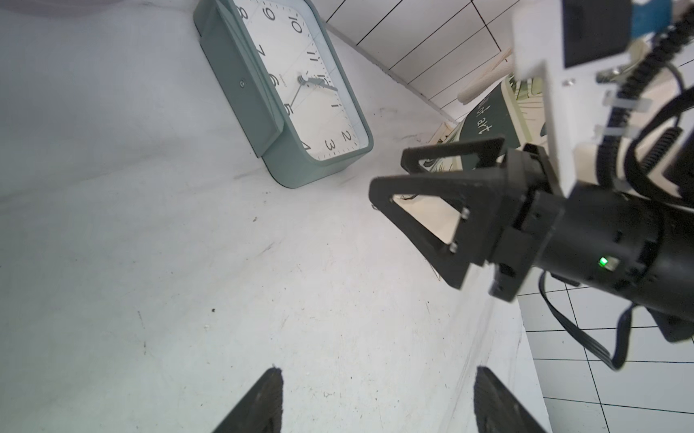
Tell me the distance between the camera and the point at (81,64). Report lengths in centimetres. Looking through the camera, the point at (81,64) is about 16.4 centimetres away.
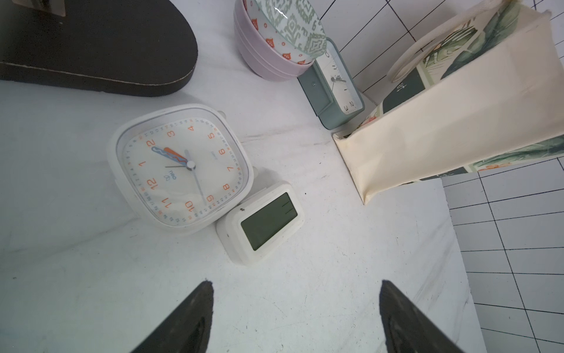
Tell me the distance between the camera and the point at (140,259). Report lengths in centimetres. Looking through the camera, the point at (140,259) is about 15.3 centimetres away.
